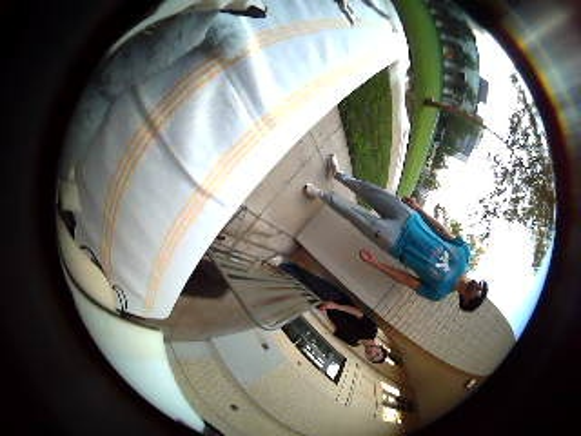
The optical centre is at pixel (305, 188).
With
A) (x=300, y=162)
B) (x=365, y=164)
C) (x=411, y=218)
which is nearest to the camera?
(x=411, y=218)

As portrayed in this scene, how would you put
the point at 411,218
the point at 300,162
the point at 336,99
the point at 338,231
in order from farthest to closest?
the point at 338,231
the point at 300,162
the point at 411,218
the point at 336,99

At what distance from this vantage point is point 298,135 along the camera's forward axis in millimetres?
136

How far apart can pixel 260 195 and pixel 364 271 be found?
1.21 meters

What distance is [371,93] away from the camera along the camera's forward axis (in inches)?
50.60

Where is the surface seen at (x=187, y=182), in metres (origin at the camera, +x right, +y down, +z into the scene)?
(-0.087, -0.014, 0.083)

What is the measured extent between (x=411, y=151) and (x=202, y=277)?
505.4cm

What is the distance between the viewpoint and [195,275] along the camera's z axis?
0.41 metres

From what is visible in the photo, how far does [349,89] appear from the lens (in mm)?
150

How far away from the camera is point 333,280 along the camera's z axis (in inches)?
56.91

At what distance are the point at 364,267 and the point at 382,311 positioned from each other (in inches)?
18.67

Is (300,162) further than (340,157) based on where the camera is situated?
No

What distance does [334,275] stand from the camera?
128.9 cm

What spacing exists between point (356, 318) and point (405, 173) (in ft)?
15.37

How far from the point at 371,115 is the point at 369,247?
1668mm

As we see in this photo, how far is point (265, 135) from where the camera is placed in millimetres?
111

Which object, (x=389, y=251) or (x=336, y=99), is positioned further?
(x=389, y=251)

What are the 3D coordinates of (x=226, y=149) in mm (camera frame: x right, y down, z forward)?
(-60, -40, 94)

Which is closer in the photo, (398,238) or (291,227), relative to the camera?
(398,238)

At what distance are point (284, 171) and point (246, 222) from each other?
0.53 metres

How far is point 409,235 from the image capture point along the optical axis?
0.81m

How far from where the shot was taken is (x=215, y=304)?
4.190 ft

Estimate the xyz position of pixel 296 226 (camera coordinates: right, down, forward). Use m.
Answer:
(-0.066, 0.301, 1.632)
